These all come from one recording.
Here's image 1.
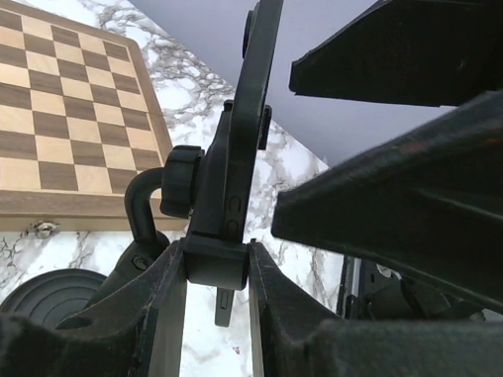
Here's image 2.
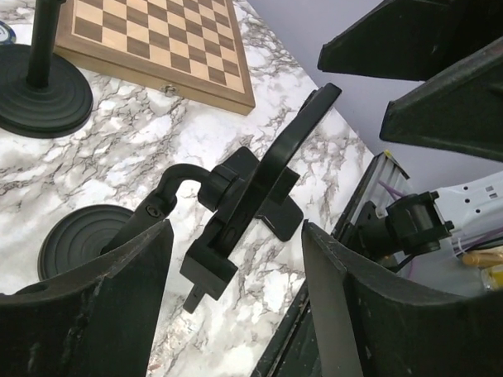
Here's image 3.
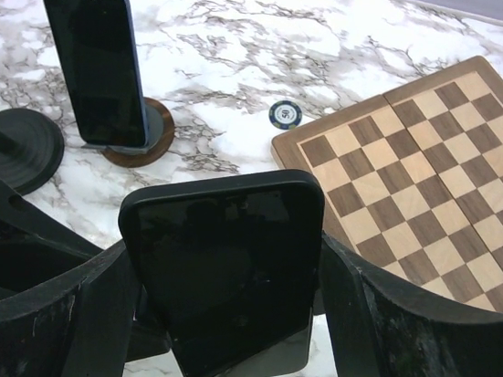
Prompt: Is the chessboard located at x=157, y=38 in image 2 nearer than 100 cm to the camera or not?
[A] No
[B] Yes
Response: B

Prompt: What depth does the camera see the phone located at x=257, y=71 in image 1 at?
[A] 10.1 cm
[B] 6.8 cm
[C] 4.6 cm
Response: A

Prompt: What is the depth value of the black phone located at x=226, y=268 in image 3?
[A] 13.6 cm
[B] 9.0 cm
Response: A

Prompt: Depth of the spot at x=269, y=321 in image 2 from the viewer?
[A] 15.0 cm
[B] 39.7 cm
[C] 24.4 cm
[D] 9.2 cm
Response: B

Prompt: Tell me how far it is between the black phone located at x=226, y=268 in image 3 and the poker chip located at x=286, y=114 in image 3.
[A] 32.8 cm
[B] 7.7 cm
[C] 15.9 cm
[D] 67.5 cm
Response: A

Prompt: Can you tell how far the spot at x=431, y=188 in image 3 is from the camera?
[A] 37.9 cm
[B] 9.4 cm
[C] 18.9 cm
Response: A

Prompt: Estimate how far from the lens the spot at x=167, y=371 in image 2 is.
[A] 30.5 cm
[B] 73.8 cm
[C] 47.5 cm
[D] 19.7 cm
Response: A

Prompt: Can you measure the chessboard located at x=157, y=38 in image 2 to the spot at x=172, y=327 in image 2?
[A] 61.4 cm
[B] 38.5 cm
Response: B

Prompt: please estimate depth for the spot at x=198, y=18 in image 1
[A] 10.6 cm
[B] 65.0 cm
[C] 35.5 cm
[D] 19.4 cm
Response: B

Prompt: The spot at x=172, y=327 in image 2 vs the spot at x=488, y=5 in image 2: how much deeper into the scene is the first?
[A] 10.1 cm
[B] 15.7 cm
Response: B

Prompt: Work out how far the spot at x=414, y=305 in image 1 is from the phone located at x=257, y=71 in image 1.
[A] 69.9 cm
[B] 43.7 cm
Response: B

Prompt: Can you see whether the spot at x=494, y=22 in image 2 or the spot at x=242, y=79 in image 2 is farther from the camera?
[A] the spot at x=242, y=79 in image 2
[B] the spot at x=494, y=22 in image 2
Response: A

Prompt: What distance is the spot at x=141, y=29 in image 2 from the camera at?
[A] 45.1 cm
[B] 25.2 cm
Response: A

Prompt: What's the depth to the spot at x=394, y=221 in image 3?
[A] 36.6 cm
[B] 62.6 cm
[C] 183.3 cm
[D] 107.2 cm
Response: A

